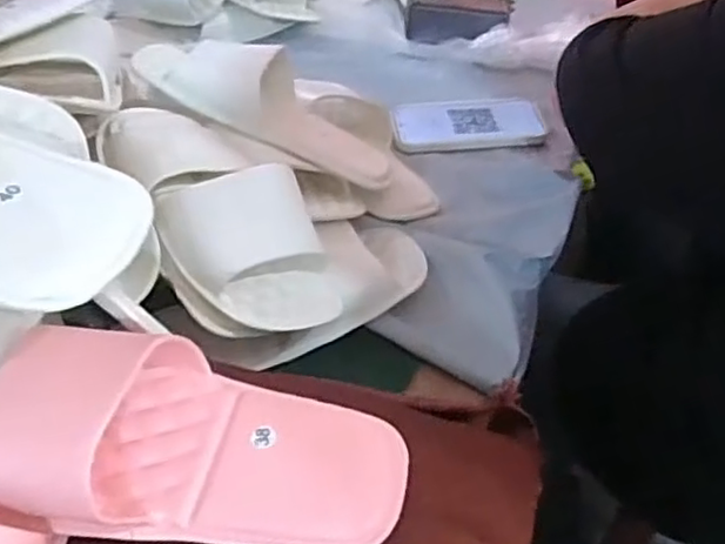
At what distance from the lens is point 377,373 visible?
56.1 centimetres

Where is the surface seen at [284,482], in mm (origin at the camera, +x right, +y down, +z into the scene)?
(-37, 100, 361)

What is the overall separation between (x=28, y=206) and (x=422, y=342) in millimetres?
308

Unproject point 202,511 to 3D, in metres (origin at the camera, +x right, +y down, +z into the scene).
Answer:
(-0.072, 0.109, 0.347)

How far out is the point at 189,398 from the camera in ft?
1.26

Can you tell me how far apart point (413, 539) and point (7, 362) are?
0.685 ft

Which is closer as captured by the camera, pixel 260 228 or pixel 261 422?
pixel 261 422

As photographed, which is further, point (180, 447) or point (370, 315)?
point (370, 315)

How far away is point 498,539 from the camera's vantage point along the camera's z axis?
1.150 ft

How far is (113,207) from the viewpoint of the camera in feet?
1.17

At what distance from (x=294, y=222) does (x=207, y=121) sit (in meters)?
0.17

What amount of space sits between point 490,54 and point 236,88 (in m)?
0.38

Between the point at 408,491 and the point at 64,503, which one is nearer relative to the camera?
the point at 64,503

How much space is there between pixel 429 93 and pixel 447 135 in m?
0.14

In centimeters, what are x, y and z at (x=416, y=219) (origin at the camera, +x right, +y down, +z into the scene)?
(5.1, -5.0, 70.3)

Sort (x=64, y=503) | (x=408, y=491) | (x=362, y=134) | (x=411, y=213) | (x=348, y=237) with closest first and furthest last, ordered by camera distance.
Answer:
(x=64, y=503) → (x=408, y=491) → (x=348, y=237) → (x=411, y=213) → (x=362, y=134)

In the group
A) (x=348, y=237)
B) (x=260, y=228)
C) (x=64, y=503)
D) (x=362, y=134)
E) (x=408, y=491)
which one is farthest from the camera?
(x=362, y=134)

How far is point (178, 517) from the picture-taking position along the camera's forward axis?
34.3 cm

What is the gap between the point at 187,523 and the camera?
34.2cm

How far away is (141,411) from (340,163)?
13.48 inches

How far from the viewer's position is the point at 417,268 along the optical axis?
616mm

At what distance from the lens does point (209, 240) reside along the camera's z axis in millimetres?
509

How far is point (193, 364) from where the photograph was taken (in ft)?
1.29
